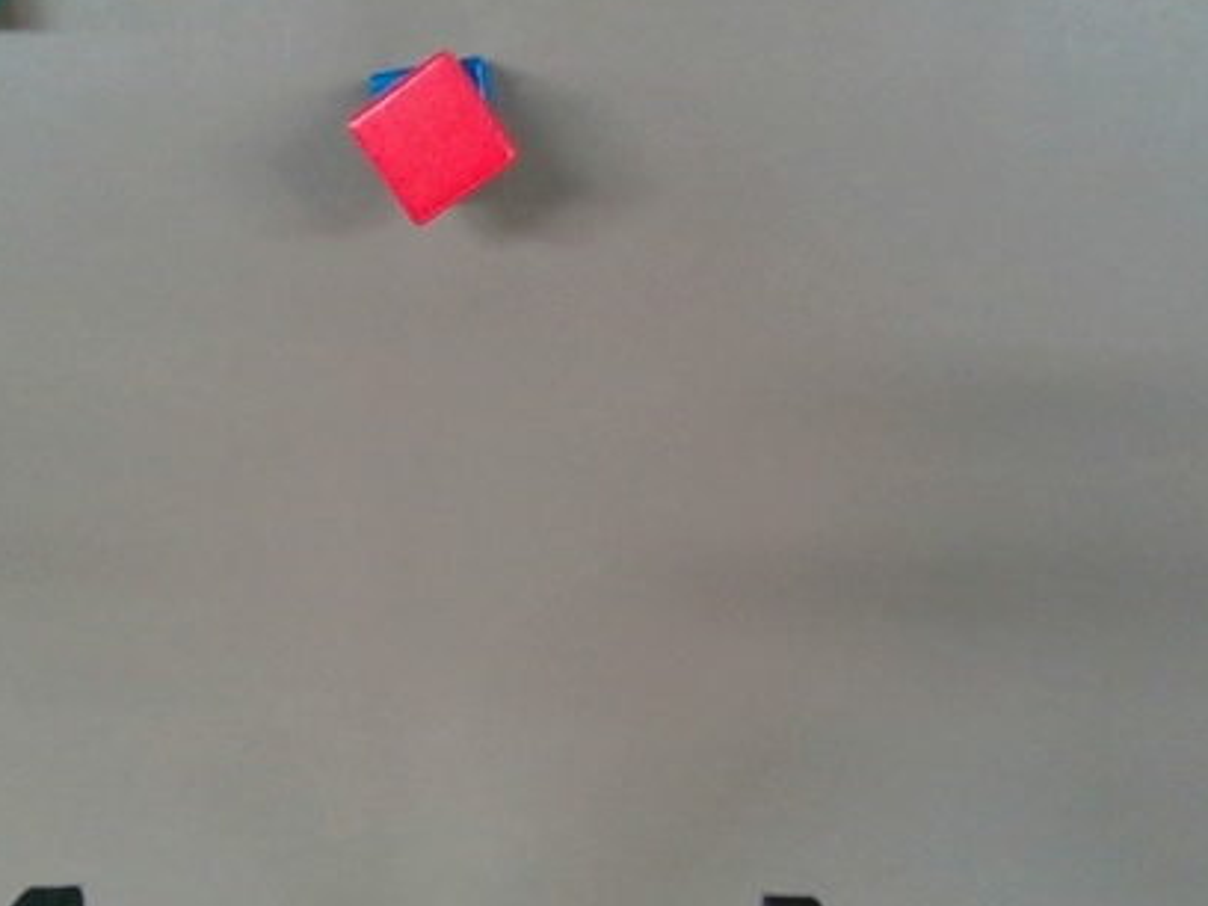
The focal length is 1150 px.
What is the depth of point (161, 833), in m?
0.68
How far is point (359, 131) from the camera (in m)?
0.45
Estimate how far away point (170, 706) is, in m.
0.65
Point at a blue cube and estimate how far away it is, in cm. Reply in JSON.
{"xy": [389, 81], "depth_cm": 48.7}
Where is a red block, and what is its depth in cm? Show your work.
Position in the image: (436, 140)
Opposite edges: (397, 87), (471, 191)
Apparent size = √((471 − 397)² + (191 − 87)²) = 128 px
True size ≈ 4.8 cm
Distance from the camera = focal length × true size / apparent size = 1150 × 4.8 / 128 = 43.1 cm
